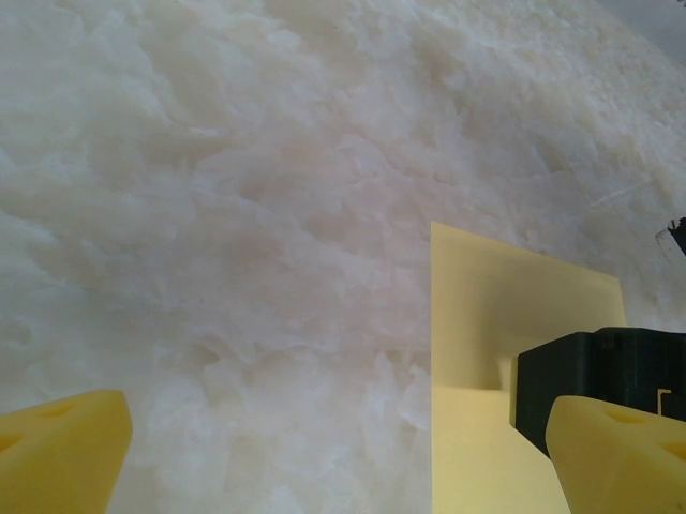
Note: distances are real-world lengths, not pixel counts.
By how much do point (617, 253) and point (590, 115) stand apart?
0.137 m

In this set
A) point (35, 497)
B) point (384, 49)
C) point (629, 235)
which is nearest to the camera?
point (35, 497)

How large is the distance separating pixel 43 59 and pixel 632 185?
1.490 feet

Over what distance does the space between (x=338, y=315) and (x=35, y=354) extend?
0.415 feet

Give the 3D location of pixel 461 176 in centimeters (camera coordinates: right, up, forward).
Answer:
(8.5, 5.7, 28.4)

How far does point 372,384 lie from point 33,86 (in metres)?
0.203

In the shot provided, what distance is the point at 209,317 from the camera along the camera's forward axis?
184 millimetres

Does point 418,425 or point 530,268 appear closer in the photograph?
point 418,425

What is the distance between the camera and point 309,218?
0.724 ft

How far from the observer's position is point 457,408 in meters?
0.230

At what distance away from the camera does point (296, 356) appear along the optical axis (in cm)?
19.7

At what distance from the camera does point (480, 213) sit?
28.2cm

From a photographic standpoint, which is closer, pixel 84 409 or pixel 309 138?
pixel 84 409

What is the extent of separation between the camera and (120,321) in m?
0.168

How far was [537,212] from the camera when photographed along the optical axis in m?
0.311

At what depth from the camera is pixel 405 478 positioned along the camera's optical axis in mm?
205

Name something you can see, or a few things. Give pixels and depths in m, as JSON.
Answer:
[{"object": "paper", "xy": [482, 321], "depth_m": 0.256}]

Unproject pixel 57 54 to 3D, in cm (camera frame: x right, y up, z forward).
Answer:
(-12.4, 9.2, 18.6)
